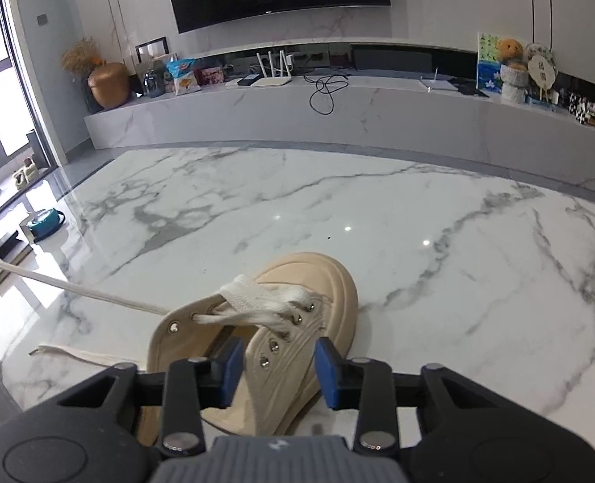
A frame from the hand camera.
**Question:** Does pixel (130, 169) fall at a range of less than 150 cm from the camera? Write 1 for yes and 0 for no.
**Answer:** 1

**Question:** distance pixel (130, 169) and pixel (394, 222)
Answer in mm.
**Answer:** 580 mm.

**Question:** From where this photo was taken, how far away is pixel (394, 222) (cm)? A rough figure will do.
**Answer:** 41 cm.

